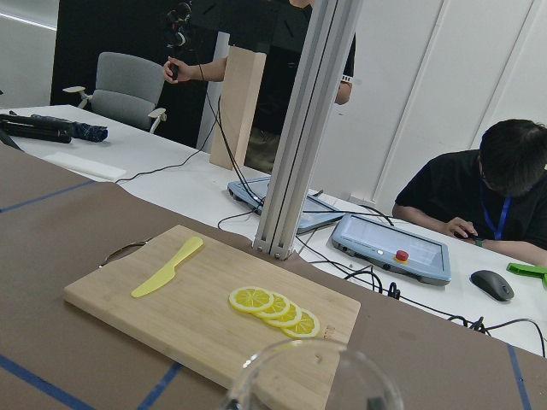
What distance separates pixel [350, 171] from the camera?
The depth is 101.0 in.
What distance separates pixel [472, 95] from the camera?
The depth is 87.0 in.
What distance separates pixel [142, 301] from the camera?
The depth is 19.0 in.
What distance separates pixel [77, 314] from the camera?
The depth is 18.2 in.
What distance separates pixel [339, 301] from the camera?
The depth is 22.9 in.
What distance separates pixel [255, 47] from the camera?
The depth is 48.2 in.
